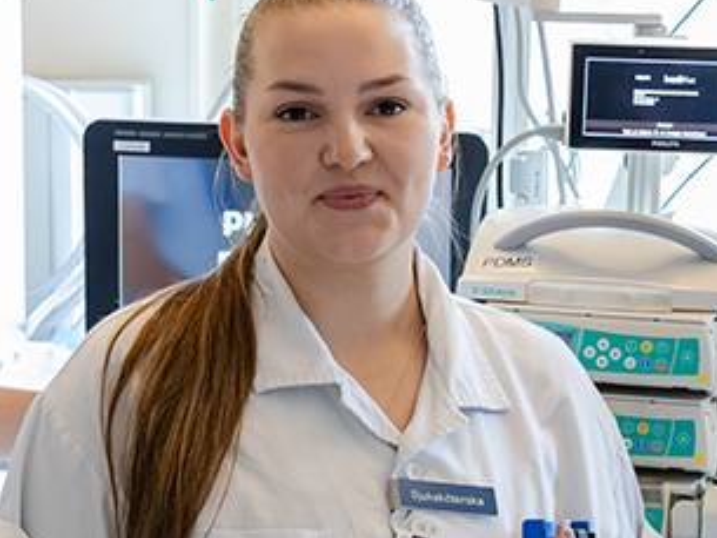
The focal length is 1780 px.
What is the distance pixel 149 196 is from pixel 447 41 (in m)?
0.95

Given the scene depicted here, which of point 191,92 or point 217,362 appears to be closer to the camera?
point 217,362

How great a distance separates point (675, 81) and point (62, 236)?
148cm

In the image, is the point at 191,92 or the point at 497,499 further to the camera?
the point at 191,92

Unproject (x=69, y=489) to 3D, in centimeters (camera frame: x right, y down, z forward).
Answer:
(-22, 17, 134)

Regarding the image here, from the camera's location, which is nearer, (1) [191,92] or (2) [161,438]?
(2) [161,438]

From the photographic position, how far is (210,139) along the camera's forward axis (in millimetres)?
2369

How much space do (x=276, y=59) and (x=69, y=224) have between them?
1751 millimetres

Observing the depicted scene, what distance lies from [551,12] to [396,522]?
794 mm

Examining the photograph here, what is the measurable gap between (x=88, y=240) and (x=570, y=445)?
114cm

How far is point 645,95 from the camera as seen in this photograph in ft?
6.17

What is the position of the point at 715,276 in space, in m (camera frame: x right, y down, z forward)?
(0.36, 0.01, 1.81)

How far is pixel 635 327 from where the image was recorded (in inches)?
70.5

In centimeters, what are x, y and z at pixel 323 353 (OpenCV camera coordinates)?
(-3, 7, 139)

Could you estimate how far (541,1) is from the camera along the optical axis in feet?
6.35

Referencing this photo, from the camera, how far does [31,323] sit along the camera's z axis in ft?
8.43

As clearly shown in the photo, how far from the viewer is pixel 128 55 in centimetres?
310

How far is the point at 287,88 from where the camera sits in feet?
4.53

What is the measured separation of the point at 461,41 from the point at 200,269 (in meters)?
0.94

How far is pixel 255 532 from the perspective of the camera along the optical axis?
132 cm

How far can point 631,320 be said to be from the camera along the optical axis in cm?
179
